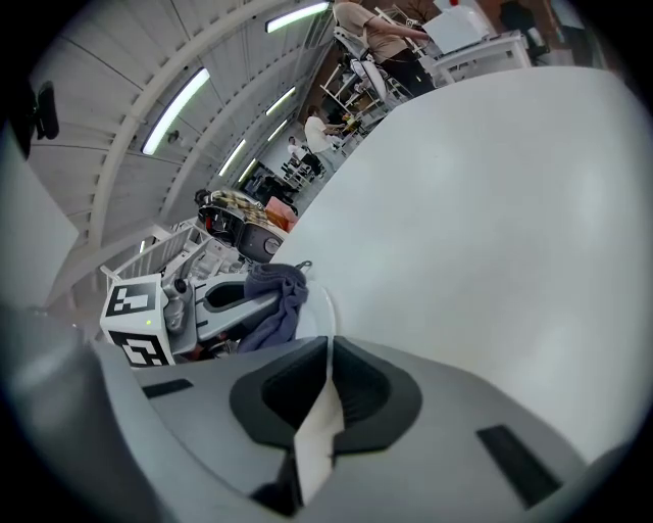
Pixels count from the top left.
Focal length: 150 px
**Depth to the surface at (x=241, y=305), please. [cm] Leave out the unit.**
14.9

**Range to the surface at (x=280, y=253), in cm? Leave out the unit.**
40.5

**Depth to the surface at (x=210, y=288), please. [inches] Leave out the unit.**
6.4

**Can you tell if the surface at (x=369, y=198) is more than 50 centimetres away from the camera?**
Nope

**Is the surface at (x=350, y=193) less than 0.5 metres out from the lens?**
Yep

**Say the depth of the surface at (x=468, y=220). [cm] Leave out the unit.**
9.7

